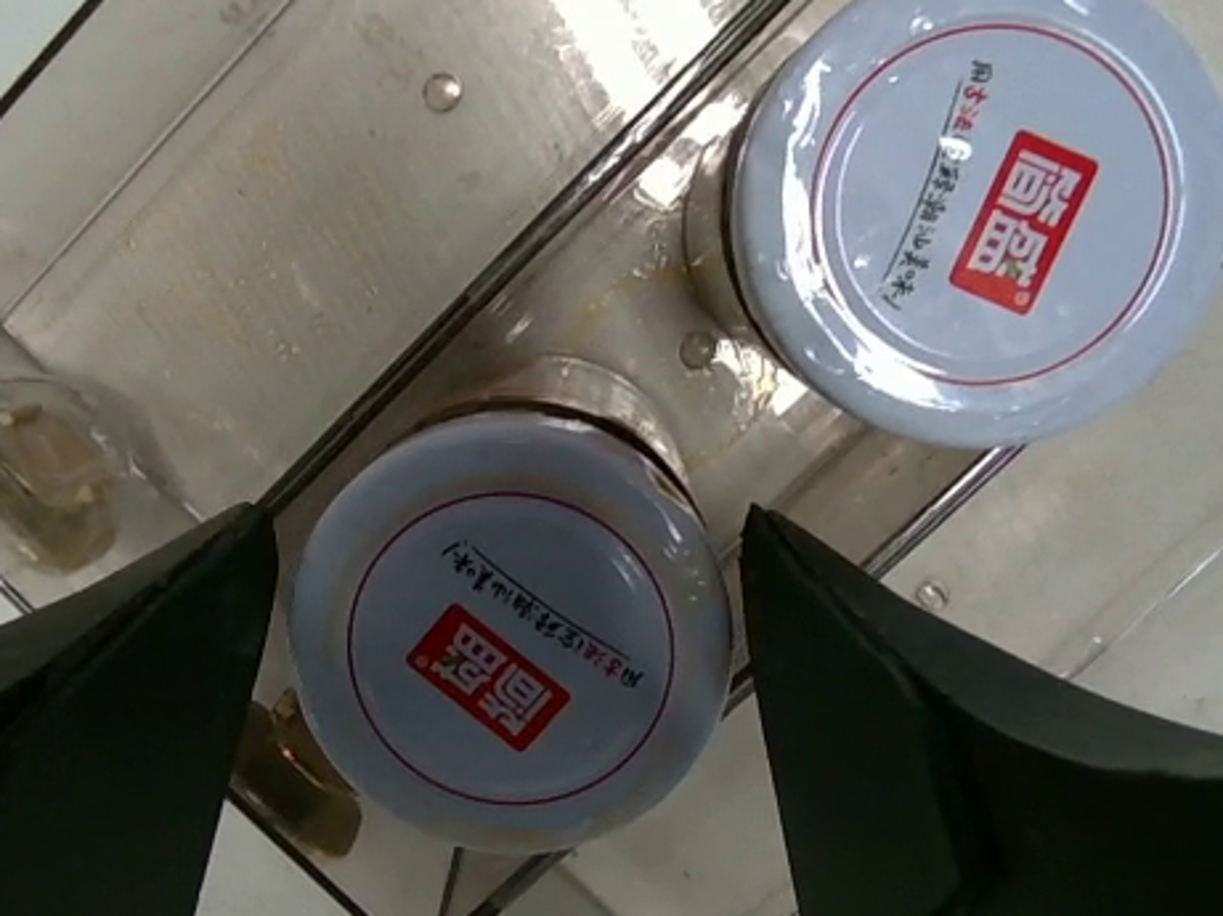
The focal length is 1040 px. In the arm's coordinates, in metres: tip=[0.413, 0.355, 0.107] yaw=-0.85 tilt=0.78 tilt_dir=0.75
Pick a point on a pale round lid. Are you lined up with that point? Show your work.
Pale round lid: at (982, 216)
Going straight down, the gripper lands at: (506, 532)
Gap right in the image ≈ 0.060 m
Gap up in the image ≈ 0.044 m
Image right, in the arm's axes = (cos(yaw), sin(yaw)) = (cos(-0.85), sin(-0.85)) = (0.660, -0.751)
Image up, in the arm's axes = (-sin(yaw), cos(yaw)) = (0.751, 0.660)
Move = gap right × image right + gap up × image up = 0.060 × (0.660, -0.751) + 0.044 × (0.751, 0.660) = (0.073, -0.016) m
Target = tip + move = (0.413, 0.355) + (0.073, -0.016) = (0.486, 0.339) m
Length of the move = √(0.073² + (-0.016)²) = 0.075 m
Lined up (within 0.02 m)? 0.075 ≥ 0.02, so no
